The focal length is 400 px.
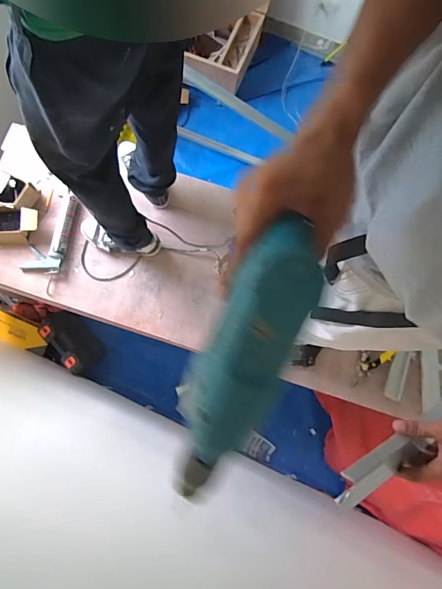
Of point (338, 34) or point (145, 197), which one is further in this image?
point (338, 34)

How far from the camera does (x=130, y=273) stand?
1.431 m

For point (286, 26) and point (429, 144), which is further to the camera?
point (286, 26)

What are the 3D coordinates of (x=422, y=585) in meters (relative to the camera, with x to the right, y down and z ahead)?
(0.576, 0.840, 1.281)

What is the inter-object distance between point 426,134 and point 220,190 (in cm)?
119.0

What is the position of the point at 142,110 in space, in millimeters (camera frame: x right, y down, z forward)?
(-202, -472, 990)

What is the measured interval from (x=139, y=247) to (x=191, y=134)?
1237mm

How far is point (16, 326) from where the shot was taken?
77.19 inches

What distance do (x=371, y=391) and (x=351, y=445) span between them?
619mm

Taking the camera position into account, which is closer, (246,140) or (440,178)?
(440,178)

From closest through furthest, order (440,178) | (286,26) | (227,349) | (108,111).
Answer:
(227,349), (440,178), (108,111), (286,26)

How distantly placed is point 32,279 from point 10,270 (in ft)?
0.369

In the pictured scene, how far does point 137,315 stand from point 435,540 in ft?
5.046

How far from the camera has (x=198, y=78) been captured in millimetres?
1656

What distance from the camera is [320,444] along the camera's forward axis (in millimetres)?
2160

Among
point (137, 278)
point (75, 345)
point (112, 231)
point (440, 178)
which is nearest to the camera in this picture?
point (440, 178)

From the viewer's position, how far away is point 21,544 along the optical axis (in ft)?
2.949

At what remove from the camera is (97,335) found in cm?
196.7

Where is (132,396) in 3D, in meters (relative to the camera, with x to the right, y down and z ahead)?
(-0.457, 0.511, 2.030)

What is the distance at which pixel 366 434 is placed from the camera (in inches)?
73.29

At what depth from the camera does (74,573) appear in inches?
34.60

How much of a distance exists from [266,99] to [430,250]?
2304 millimetres

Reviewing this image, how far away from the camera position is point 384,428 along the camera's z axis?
5.786 ft
